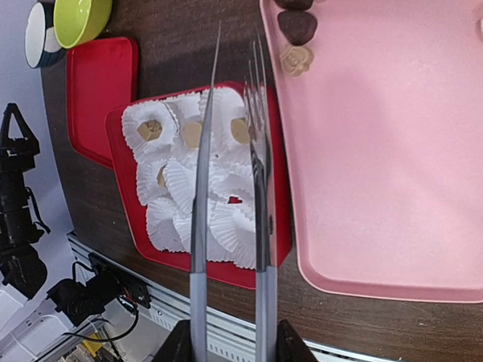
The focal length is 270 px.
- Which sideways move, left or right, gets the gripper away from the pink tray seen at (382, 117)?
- Left
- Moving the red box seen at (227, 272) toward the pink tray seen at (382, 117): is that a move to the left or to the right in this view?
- Right
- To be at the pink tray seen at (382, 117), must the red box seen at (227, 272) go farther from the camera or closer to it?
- Closer
